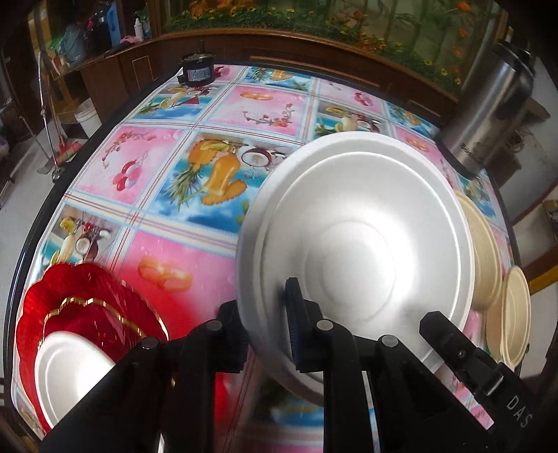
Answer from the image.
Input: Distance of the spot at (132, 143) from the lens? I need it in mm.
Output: 237 mm
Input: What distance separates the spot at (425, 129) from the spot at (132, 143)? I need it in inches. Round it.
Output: 21 in
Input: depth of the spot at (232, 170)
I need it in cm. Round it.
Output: 22 cm
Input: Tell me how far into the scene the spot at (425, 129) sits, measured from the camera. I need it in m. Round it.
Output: 0.33 m
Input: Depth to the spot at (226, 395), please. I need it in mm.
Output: 124 mm
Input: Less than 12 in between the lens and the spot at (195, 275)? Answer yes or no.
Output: yes
